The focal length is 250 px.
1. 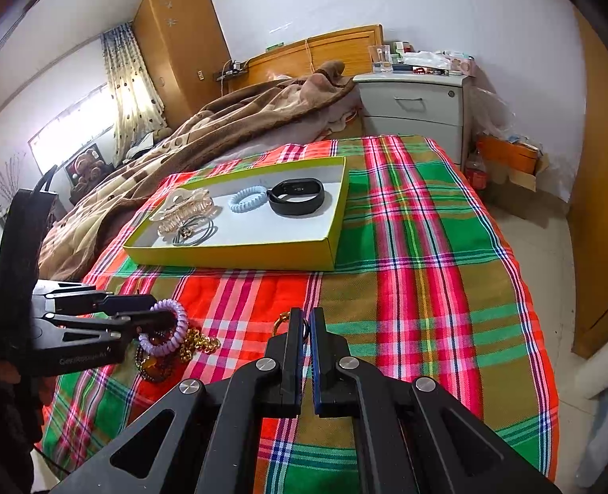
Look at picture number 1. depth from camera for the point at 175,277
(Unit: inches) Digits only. 9.1
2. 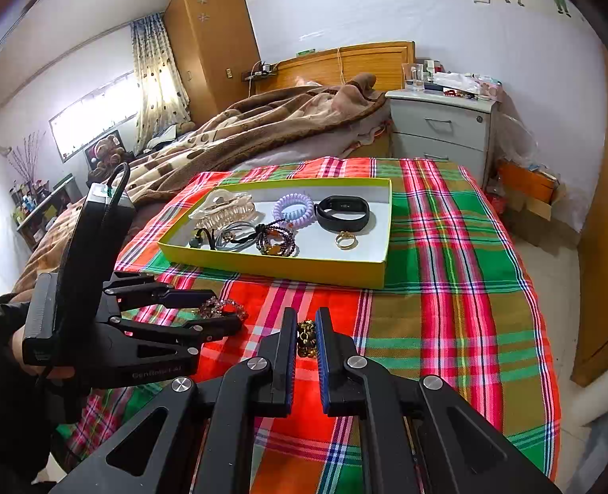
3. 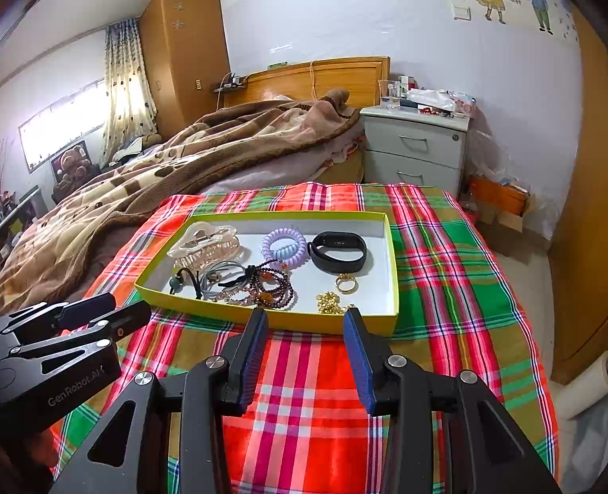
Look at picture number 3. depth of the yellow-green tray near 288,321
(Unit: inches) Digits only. 7.7
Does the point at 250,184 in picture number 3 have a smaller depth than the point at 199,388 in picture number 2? no
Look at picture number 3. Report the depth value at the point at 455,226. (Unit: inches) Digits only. 11.6
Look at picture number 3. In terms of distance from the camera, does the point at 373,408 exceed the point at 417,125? no
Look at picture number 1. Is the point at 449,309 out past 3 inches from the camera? yes
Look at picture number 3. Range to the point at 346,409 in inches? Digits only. 5.9
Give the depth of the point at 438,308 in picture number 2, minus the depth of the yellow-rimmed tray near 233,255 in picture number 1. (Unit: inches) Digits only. -1.3
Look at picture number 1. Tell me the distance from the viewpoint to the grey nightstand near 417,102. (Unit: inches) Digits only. 25.8
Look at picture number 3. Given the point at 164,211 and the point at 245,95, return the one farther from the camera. point at 245,95
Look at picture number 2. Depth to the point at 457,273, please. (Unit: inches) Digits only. 7.7
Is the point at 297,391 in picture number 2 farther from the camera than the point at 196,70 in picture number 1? no
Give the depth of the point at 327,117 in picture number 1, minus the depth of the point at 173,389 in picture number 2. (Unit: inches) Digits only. 27.8
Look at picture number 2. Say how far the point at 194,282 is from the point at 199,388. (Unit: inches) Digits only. 8.1
